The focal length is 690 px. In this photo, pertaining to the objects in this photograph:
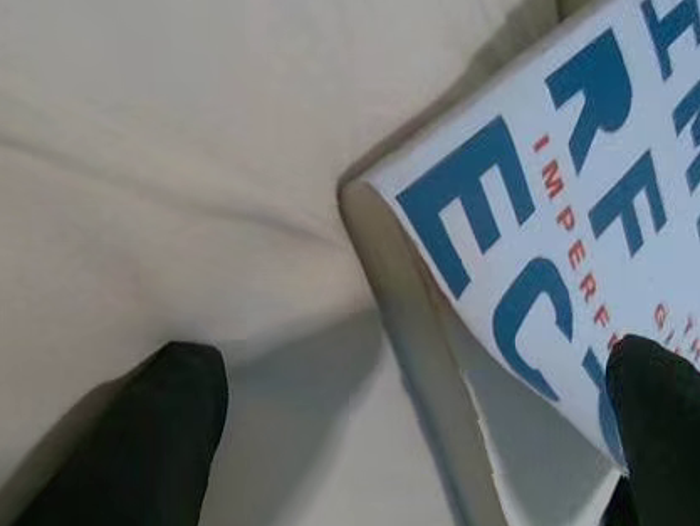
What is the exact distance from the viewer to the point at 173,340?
0.102m

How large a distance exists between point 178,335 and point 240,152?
3.0cm

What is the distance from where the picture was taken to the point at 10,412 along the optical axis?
81mm

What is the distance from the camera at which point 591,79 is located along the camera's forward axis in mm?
162

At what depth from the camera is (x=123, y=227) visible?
96 millimetres

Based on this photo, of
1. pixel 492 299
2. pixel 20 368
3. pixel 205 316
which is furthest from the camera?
pixel 492 299

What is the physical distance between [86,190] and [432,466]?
0.097m

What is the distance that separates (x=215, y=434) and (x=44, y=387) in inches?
0.88

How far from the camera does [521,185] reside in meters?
0.147

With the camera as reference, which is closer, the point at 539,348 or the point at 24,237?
the point at 24,237

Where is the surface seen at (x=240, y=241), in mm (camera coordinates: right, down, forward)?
(-18, -4, 113)

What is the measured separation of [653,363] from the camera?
0.094 metres

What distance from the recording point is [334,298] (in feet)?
0.444

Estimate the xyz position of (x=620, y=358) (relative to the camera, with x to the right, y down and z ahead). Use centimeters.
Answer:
(4.0, 1.4, 10.1)

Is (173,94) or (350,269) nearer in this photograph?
(173,94)

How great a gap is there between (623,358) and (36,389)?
0.264 feet

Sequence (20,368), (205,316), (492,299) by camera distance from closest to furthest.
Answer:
(20,368) < (205,316) < (492,299)

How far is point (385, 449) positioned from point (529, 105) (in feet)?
0.258

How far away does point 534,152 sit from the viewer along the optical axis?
0.149 metres

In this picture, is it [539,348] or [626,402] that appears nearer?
[626,402]

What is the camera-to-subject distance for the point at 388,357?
0.448ft

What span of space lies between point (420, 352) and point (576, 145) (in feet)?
0.209

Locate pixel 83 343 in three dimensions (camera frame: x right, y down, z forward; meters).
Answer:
(-0.034, 0.010, 0.088)
